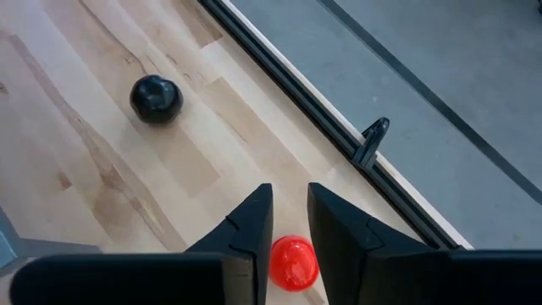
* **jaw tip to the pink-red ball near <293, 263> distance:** 186 mm
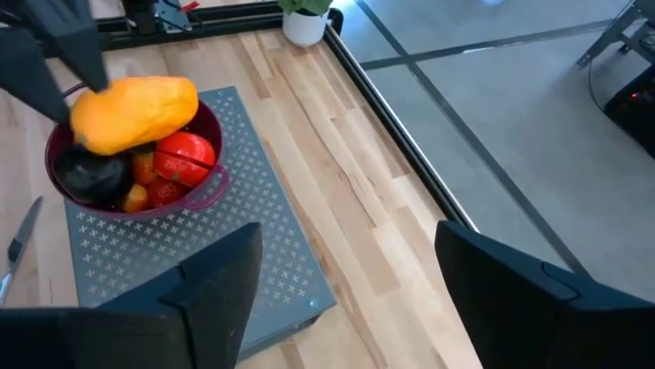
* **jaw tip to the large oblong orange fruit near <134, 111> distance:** 243 mm
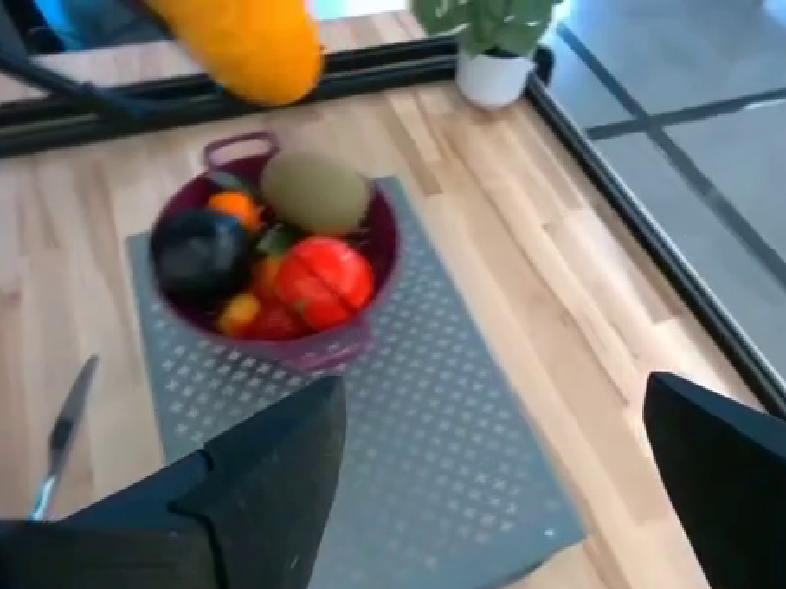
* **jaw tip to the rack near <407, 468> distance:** 255 mm
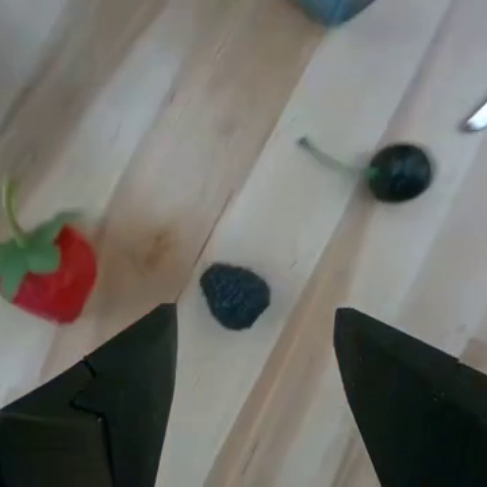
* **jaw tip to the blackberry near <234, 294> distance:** 58 mm
